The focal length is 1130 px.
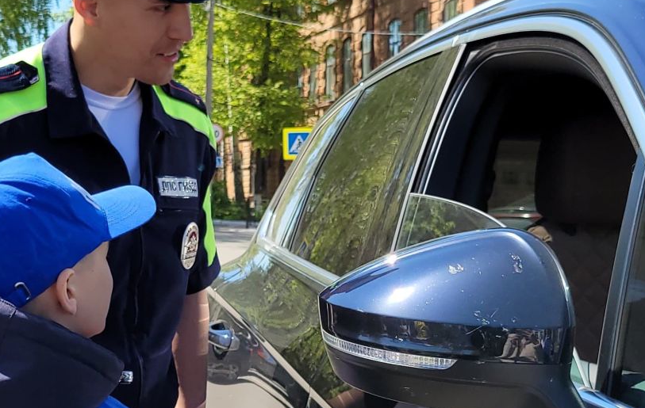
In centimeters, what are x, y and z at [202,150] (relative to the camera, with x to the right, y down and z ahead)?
(-29, -13, 273)

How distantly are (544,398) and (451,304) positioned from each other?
139mm

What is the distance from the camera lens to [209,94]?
3156cm

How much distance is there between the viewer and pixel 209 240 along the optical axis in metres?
2.82

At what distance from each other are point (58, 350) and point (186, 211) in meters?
1.21

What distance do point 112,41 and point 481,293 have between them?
54.8 inches

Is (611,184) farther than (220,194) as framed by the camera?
No

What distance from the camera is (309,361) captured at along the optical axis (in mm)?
2089

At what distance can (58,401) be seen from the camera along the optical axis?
1341mm

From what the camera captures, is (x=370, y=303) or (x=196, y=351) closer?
(x=370, y=303)

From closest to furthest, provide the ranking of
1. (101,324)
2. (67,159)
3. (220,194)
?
1. (101,324)
2. (67,159)
3. (220,194)

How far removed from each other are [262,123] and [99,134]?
34.6m

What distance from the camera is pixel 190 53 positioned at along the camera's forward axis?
38.2m

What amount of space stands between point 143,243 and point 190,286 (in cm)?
37

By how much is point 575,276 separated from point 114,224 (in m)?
1.23

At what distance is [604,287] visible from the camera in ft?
7.93

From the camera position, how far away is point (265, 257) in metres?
3.15

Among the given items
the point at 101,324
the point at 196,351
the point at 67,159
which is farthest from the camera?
the point at 196,351

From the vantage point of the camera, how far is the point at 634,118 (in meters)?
1.48

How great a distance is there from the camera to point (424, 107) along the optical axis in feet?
7.72

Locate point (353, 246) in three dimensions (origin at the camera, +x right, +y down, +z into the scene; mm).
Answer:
(62, 89, 2373)

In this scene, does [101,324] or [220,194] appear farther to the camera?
[220,194]

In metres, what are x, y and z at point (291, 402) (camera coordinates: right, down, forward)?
(-0.06, 0.38, 2.16)
